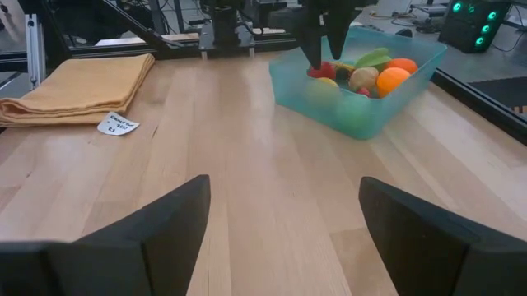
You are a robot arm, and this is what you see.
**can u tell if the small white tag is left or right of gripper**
left

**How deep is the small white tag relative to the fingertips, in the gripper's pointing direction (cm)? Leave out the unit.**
27.9

